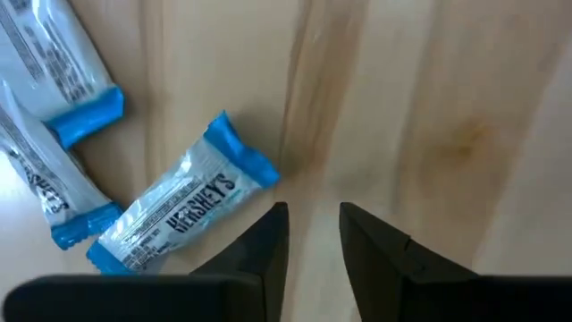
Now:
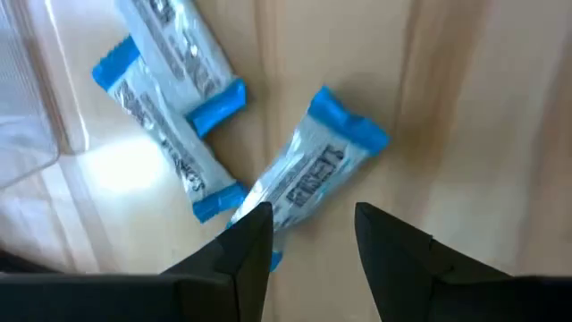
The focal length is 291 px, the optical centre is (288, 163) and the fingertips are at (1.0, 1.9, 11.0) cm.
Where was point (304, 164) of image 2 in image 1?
[191, 189]
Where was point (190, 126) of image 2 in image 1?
[52, 135]
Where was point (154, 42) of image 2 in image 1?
[1, 28]
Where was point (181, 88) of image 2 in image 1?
[40, 89]
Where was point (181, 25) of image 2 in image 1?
[43, 14]
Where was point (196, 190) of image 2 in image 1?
[56, 211]
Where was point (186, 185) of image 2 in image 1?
[43, 205]
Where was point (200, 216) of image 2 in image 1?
[61, 242]
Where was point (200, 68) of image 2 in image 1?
[67, 69]
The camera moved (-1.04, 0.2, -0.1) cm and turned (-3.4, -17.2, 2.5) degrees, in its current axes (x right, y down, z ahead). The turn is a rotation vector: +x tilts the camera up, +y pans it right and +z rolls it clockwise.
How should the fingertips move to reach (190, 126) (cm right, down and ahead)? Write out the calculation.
In image 1: (52, 135)
Lens distortion: small, but the parallax is too slight for a reliable depth
Estimated depth: about 13.4 cm
Right of the camera = (x - centre x) * depth / focal length = (190 - 288) * 13.4 / 291 = -4.5 cm
Down from the camera = (y - centre y) * depth / focal length = (126 - 163) * 13.4 / 291 = -1.7 cm
Offset = (right, down, depth) - fingertips = (-4.5, -1.7, 13.4) - (1.0, 1.9, 11.0) = (-5.5, -3.6, 2.4) cm
Between the fingers? no
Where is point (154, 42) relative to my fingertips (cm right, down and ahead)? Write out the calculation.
In image 1: (1, 28)
Lens distortion: small
With the camera's turn undone = (1, 28) rotated by (3.4, 17.2, -2.5) degrees = (128, 45)
Parallax in x = 128 - 154 = -26 px
Pixels from centre = 128 - 288 = -160 px
Depth = (focal length * move right - pixels from centre * move ahead) / parallax = (291 * (-1.04) - (-160) * (-0.1)) / (-26) = (-302.64 - 16) / (-26) = -318.64 / (-26) = 12.3 cm
Right of the camera: about -5.8 cm
Down from the camera: about -5.2 cm
Offset = (right, down, depth) - fingertips = (-5.8, -5.2, 12.3) - (1.0, 1.9, 11.0) = (-6.8, -7.1, 1.3) cm
Between the fingers? no
